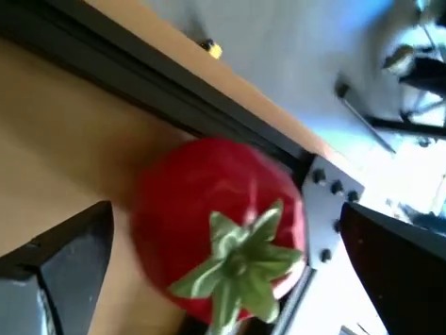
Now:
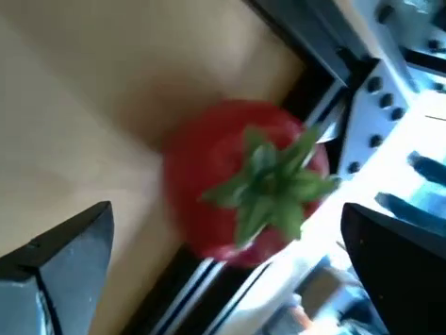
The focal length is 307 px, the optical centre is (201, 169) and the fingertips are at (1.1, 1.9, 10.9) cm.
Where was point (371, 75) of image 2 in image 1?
[312, 168]
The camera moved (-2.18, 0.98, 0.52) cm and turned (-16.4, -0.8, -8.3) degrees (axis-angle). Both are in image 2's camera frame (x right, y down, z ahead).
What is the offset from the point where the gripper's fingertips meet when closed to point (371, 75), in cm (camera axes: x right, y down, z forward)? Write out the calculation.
In image 1: (312, 168)
Lens distortion: small
With the camera's turn undone = (312, 168) rotated by (16.4, 0.8, 8.3) degrees = (326, 95)
Parallax in x = 326 - 371 = -45 px
Pixels from centre = 326 - 201 = 125 px
Depth = (focal length · move right - pixels from centre · move ahead) / parallax = (307 · (-2.18) - 125 · 0.52) / (-45) = (-669.26 - 65) / (-45) = -734.26 / (-45) = 16.3 cm
Right of the camera = (x - centre x) · depth / focal length = (371 - 201) · 16.3 / 307 = 9.0 cm
Down from the camera = (y - centre y) · depth / focal length = (75 - 169) · 16.3 / 307 = -5.0 cm
Offset = (right, down, depth) - fingertips = (9.0, -5.0, 16.3) - (1.1, 1.9, 10.9) = (7.9, -6.9, 5.4) cm
Would the fingertips close on that exact spot? no
